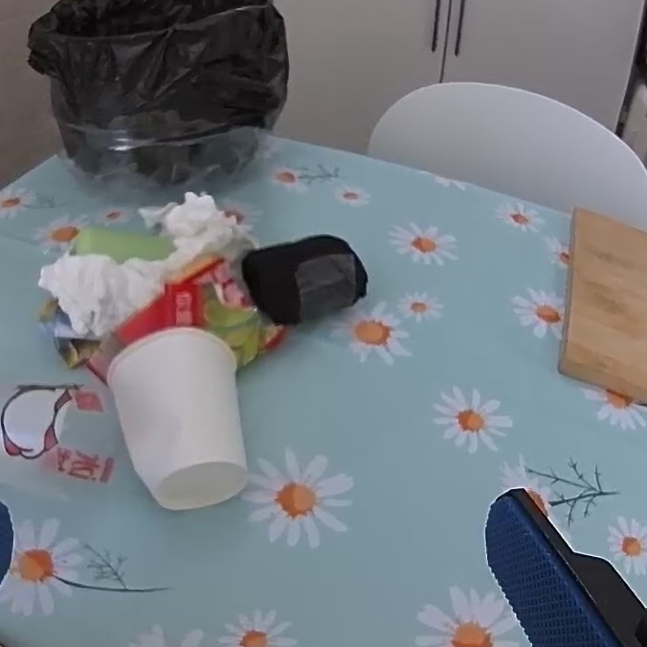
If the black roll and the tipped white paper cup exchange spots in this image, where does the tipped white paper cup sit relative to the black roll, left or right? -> right
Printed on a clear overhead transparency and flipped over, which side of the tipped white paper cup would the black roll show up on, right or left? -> left
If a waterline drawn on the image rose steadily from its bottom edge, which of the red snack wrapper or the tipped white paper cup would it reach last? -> the red snack wrapper
